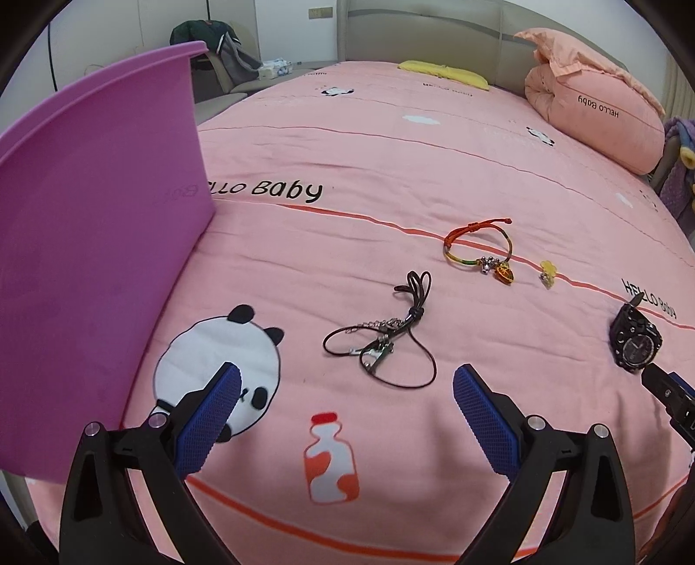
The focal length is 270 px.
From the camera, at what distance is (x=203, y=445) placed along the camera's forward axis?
68mm

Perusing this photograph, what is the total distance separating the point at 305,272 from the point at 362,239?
58mm

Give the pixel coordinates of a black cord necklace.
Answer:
(382, 339)

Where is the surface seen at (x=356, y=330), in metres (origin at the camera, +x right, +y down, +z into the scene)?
(0.006, 0.026, 0.172)

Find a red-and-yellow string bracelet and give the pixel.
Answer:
[478,252]

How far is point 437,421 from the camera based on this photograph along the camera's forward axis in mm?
135

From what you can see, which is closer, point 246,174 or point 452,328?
point 452,328

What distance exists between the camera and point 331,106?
486 mm

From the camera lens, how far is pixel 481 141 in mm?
403

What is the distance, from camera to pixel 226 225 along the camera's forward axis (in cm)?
23.9

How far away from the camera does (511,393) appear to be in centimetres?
14.1

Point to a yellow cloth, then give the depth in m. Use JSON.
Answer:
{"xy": [442, 71], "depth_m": 0.921}

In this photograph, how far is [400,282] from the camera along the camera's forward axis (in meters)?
0.20

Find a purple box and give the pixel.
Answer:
(91, 261)

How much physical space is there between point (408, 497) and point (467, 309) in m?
0.13

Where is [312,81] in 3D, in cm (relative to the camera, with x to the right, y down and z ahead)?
(-12.4, -71.9, 70.5)

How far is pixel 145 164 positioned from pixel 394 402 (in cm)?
22.4

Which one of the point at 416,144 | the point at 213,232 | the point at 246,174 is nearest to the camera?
the point at 213,232

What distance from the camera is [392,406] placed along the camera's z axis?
14.2 centimetres

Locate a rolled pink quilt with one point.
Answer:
[595, 117]

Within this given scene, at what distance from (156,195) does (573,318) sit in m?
0.36

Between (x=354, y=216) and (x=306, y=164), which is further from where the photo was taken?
(x=306, y=164)

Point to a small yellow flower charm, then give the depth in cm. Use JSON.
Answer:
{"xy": [547, 271], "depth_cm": 20.9}
